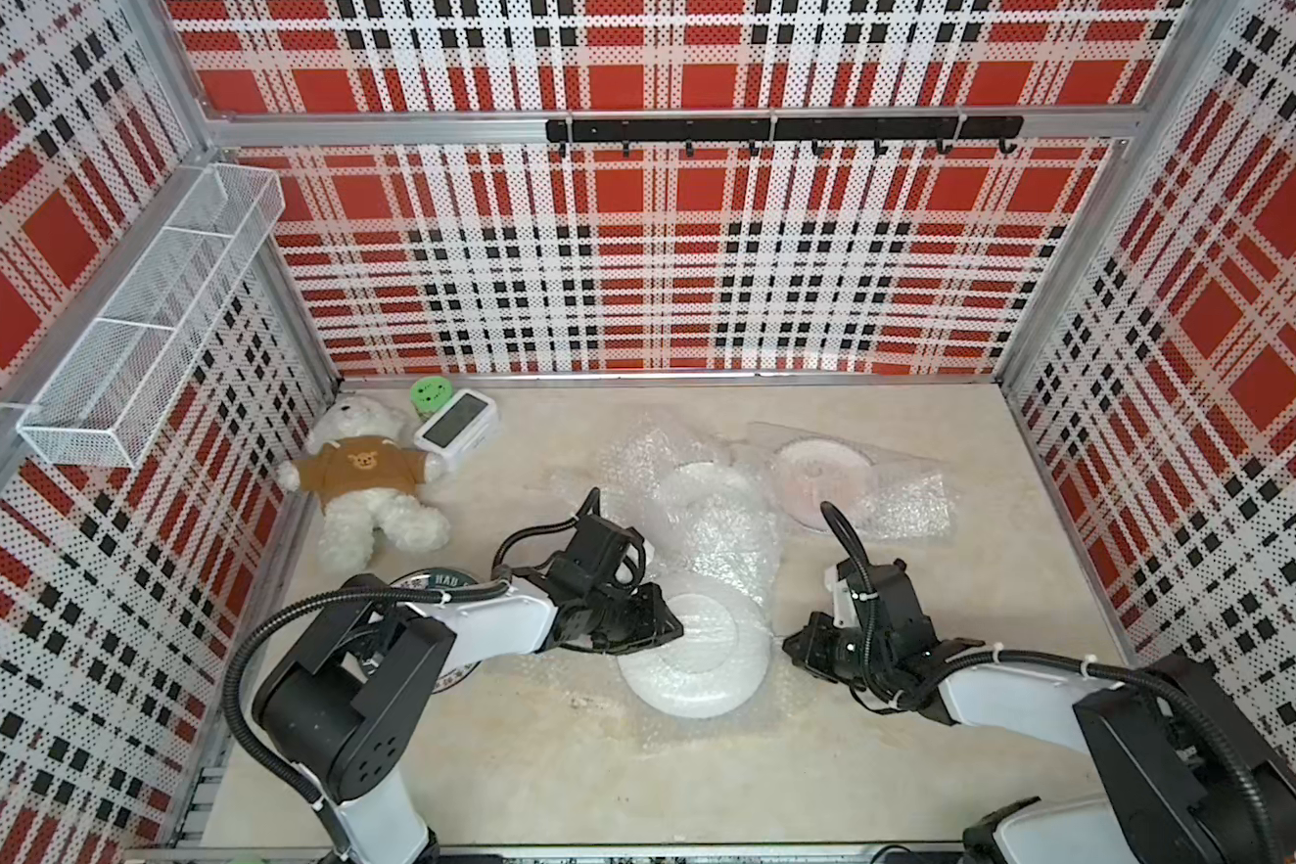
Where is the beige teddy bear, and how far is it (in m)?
(371, 479), 1.024 m
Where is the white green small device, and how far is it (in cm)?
(448, 434), 110.0 cm
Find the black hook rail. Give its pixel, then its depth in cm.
(688, 135), 90.1 cm
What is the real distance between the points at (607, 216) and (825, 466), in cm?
49.8
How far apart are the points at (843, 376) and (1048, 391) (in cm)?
32.7
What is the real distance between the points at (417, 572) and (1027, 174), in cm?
99.8
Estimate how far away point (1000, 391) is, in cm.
122.4
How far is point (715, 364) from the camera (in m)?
1.279
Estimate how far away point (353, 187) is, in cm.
99.0
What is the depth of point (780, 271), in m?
1.134
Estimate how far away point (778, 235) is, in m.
1.082
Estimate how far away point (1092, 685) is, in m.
0.508
